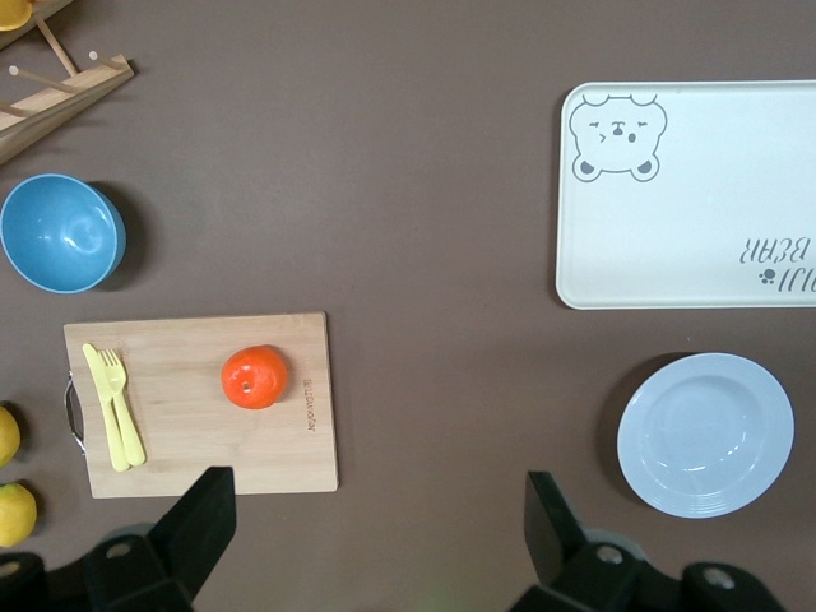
What does the orange measure across?

A gripper closing on the orange needs an opening of about 0.077 m.

How far away does the pale lavender plate sit from the point where this was shot?

The distance from the camera to the pale lavender plate is 0.642 m.

